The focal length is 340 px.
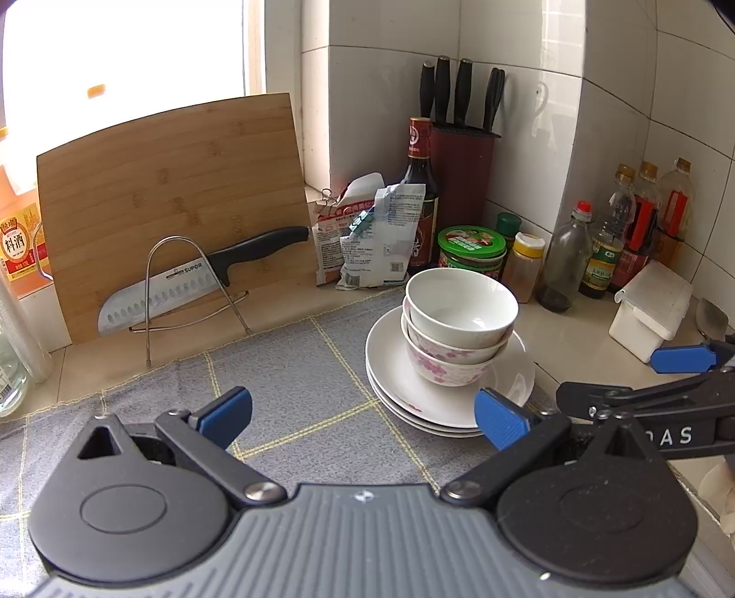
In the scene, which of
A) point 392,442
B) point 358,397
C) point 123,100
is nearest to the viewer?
point 392,442

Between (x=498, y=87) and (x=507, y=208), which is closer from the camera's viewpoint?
(x=498, y=87)

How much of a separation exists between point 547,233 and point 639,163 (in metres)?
0.268

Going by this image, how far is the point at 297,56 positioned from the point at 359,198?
10.78 inches

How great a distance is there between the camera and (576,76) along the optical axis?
315 mm

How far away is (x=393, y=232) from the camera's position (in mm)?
467

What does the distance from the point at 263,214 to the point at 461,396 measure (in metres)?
0.314

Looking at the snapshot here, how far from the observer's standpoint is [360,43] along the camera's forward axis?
393mm

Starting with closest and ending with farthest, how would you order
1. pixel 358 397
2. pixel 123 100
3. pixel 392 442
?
pixel 392 442, pixel 358 397, pixel 123 100

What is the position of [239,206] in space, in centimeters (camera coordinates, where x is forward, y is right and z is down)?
(38.8, -15.3, -12.6)

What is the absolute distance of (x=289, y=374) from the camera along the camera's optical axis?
0.375 meters

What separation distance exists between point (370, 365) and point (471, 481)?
0.868ft

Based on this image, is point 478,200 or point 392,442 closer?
point 392,442

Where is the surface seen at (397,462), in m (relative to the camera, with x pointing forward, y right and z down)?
(0.292, 0.030, 0.140)

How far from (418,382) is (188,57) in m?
0.626

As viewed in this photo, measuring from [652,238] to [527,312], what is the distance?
30.8 centimetres

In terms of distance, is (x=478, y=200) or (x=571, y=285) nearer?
(x=571, y=285)

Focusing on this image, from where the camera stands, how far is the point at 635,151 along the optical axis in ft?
1.361

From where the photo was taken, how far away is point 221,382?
361 millimetres

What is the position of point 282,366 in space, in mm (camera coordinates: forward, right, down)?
(383, -94, 65)

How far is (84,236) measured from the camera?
30.0 centimetres

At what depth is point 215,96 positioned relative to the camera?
485 millimetres

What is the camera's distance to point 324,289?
508mm
